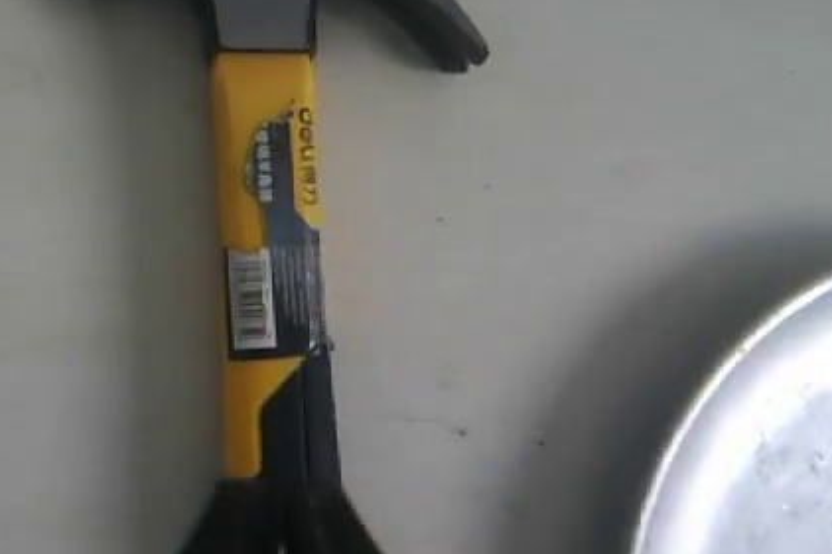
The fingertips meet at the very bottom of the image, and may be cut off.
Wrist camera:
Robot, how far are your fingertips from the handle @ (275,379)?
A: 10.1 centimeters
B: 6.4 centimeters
A
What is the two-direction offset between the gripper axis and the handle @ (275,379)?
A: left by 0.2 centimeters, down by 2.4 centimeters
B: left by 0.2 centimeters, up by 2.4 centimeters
A
